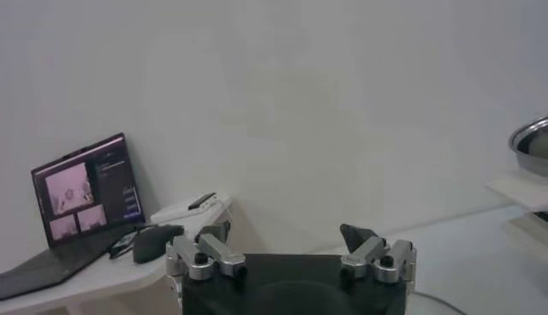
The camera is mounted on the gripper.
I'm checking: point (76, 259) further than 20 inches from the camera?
Yep
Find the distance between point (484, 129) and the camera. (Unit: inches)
About 23.0 inches
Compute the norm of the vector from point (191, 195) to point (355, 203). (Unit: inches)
About 17.1 inches
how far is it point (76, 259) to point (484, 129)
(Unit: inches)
About 35.9 inches
